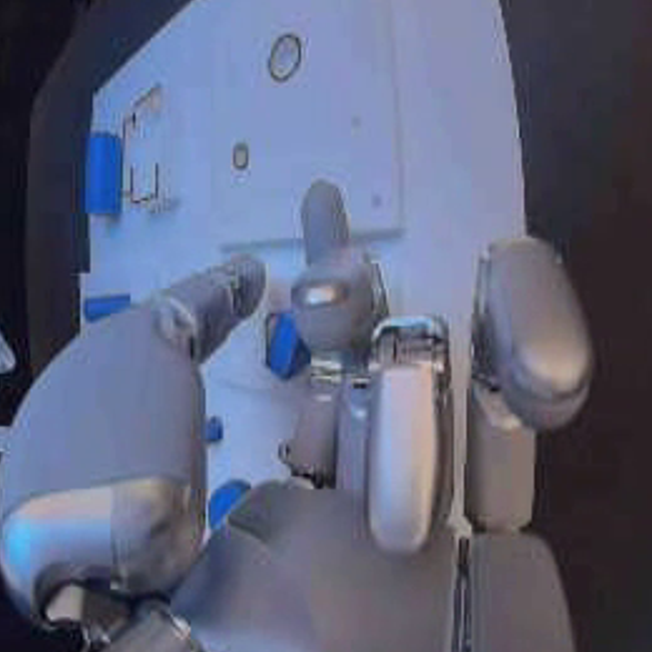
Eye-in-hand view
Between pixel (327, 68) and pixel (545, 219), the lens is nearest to pixel (545, 219).
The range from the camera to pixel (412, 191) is 0.140 meters.
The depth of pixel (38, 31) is 0.778 meters.
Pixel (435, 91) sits 0.131 meters from the camera.
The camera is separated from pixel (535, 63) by 0.112 meters.
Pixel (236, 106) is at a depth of 0.178 meters.
